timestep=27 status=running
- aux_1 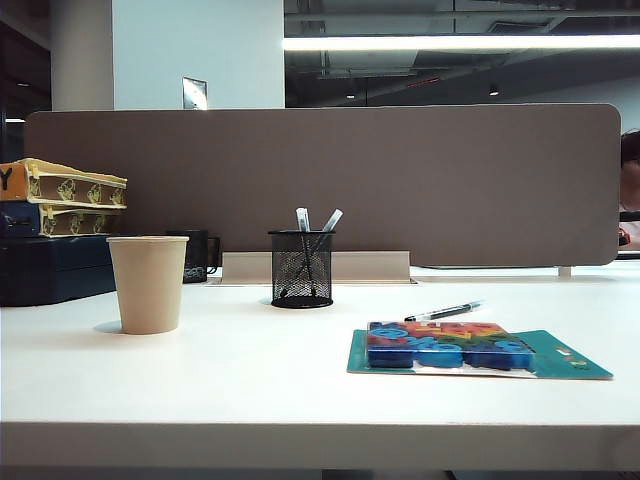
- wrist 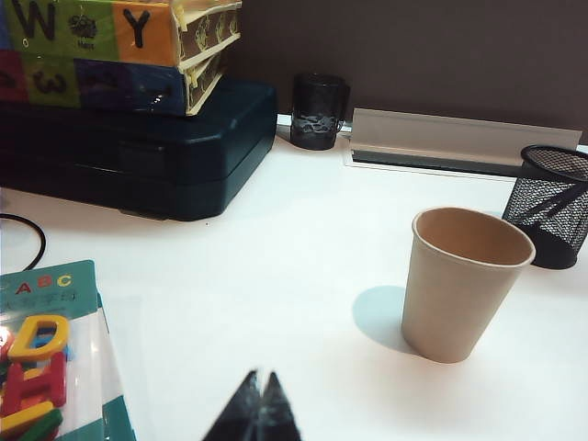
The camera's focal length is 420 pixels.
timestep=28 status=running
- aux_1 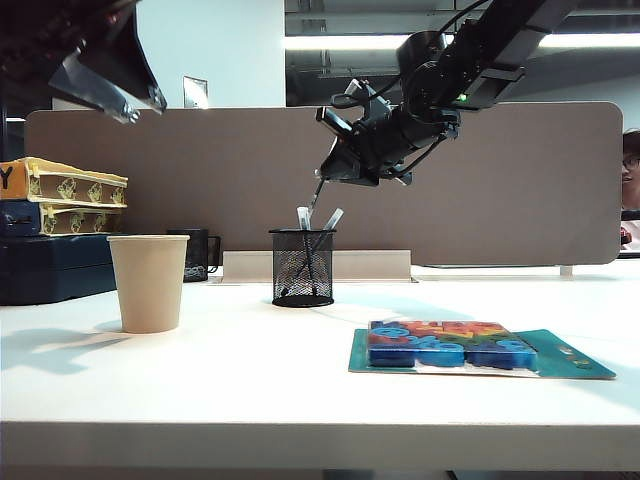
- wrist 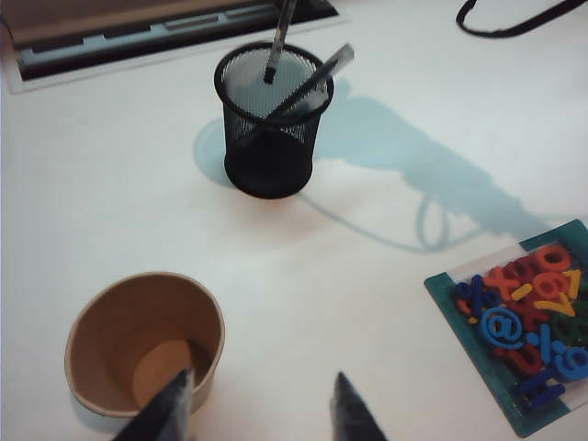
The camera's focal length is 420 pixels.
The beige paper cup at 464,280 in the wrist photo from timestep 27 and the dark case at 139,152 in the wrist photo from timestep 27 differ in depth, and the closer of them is the beige paper cup.
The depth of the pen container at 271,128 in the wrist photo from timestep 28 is 11.8 inches.
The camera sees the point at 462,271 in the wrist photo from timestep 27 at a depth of 9.9 inches.
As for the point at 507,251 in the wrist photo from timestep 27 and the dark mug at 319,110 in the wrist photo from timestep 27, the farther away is the dark mug at 319,110 in the wrist photo from timestep 27.
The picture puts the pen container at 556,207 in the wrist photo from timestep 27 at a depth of 15.4 inches.
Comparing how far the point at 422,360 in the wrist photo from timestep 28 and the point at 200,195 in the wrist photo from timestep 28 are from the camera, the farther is the point at 200,195 in the wrist photo from timestep 28.
